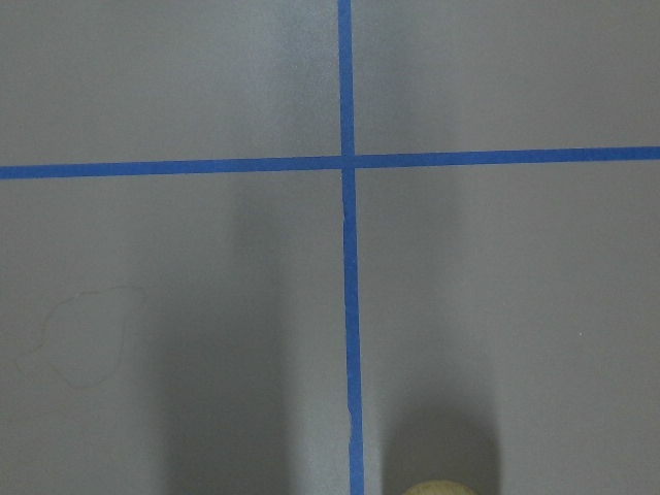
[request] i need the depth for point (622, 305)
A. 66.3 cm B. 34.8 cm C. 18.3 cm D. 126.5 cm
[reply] B.
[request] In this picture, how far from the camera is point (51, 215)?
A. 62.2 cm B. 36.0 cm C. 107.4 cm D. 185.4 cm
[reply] B.
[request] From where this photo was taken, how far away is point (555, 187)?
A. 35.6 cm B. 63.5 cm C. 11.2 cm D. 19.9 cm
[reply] A.
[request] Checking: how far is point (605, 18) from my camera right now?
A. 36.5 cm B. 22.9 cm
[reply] A.
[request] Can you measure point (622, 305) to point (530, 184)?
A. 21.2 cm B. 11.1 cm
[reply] B.
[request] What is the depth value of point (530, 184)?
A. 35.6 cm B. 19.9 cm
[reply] A.
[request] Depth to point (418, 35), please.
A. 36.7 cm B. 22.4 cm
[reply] A.
